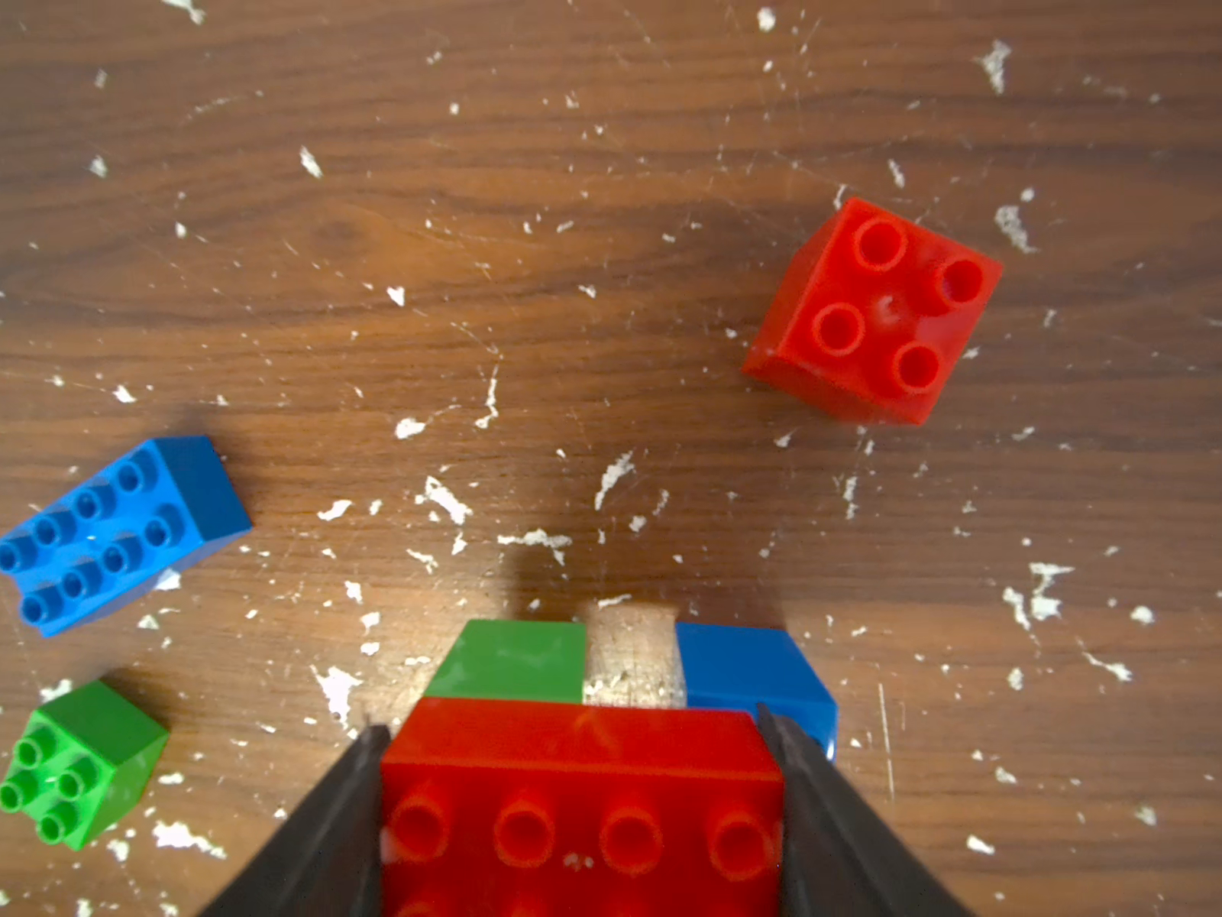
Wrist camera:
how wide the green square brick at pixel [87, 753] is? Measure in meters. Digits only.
0.040
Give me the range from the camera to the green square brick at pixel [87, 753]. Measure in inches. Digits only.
6.1
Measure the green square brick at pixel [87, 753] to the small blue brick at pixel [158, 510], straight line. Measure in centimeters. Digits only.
7.7
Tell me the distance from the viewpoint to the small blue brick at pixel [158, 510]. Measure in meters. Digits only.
0.145
